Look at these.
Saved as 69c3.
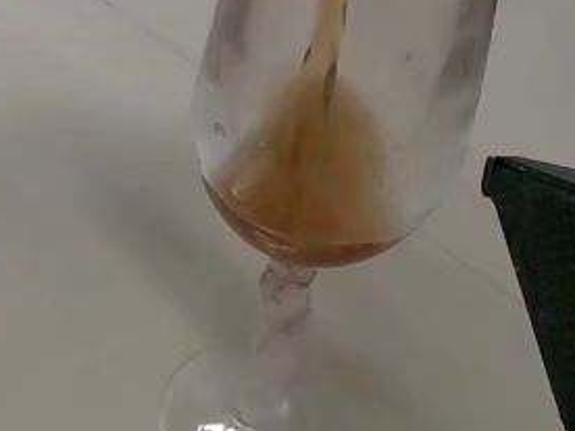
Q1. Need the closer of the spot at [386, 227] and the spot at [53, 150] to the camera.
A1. spot at [386, 227]

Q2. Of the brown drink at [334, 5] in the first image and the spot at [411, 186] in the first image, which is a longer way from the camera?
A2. spot at [411, 186] in the first image

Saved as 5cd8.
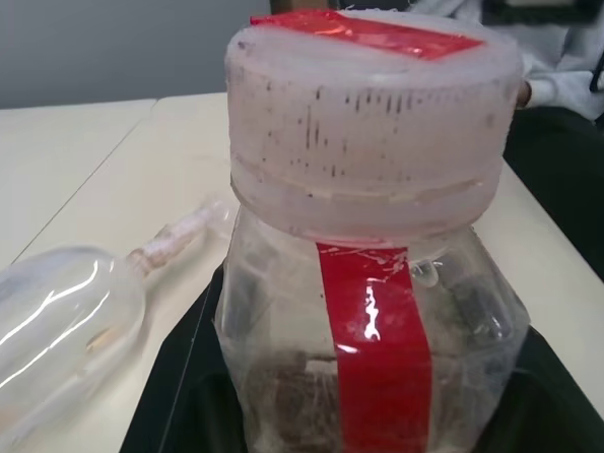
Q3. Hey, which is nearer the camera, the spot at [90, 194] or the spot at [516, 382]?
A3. spot at [516, 382]

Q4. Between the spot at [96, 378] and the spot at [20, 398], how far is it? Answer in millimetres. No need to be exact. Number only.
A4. 31

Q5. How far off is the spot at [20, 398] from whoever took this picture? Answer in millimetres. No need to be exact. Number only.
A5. 181

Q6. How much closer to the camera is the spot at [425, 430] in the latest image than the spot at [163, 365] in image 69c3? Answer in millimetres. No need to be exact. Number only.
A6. 248

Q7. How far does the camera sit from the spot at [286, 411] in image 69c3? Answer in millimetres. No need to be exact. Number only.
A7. 302

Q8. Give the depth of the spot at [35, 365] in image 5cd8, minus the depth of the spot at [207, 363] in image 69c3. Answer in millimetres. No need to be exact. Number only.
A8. -125

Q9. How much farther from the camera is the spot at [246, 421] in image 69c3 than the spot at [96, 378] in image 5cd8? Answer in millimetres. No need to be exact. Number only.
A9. 97

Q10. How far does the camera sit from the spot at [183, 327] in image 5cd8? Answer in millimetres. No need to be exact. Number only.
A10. 67

